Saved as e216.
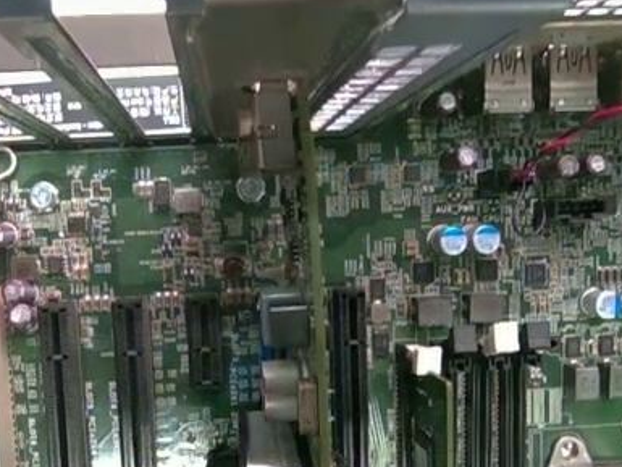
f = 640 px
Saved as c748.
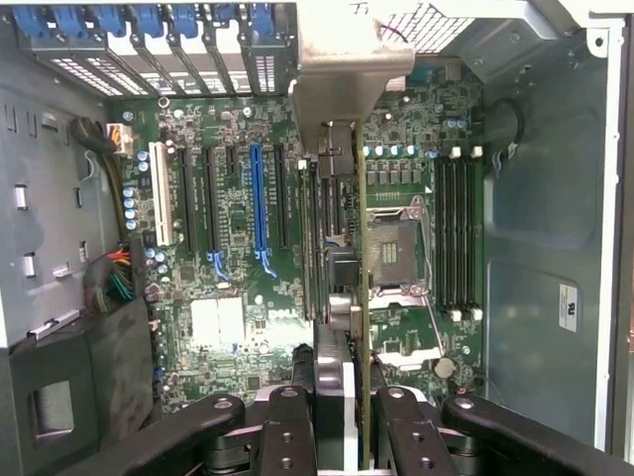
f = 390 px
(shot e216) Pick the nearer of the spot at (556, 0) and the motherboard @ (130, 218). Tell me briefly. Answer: Looks like the spot at (556, 0).
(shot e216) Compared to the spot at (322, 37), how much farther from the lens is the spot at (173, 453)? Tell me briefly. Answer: By about 86 mm.
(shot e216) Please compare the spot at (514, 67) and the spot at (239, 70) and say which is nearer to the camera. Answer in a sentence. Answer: Pretty sure it's the spot at (239, 70).
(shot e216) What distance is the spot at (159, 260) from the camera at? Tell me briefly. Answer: Around 179 mm.
